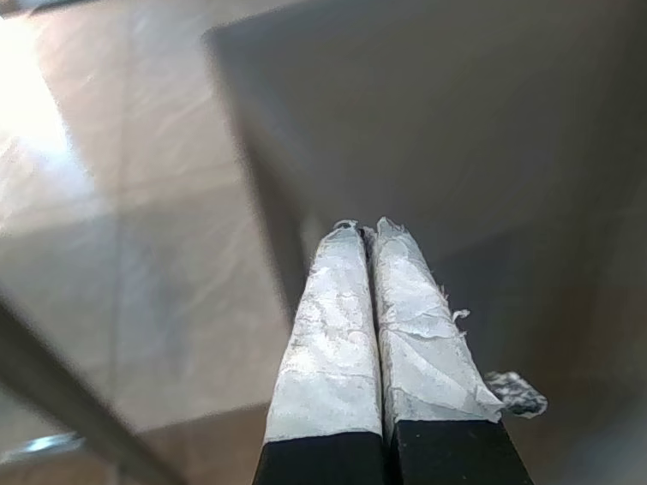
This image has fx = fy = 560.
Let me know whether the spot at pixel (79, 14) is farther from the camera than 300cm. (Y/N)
N

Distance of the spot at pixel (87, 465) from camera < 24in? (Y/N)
N

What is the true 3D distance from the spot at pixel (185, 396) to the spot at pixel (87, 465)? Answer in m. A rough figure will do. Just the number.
0.18

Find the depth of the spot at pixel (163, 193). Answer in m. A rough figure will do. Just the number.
1.28

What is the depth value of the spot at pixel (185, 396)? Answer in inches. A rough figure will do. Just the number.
35

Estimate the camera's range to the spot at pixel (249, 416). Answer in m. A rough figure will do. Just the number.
0.87

